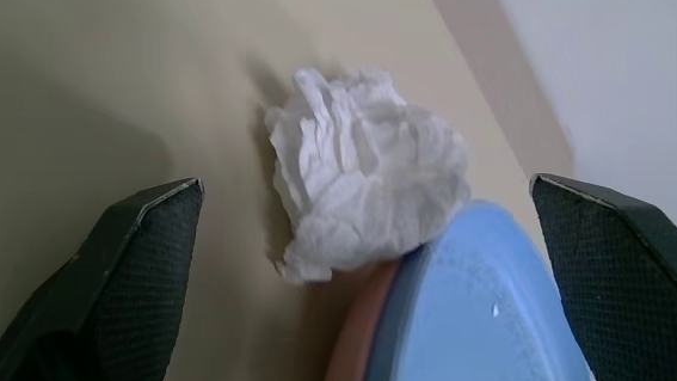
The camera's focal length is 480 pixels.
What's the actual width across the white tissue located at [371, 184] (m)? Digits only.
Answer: 0.056
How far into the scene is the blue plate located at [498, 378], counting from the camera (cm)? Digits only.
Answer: 20.6
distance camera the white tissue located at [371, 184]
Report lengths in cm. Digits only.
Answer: 12.7
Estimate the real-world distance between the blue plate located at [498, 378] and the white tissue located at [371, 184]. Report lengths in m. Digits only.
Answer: 0.135
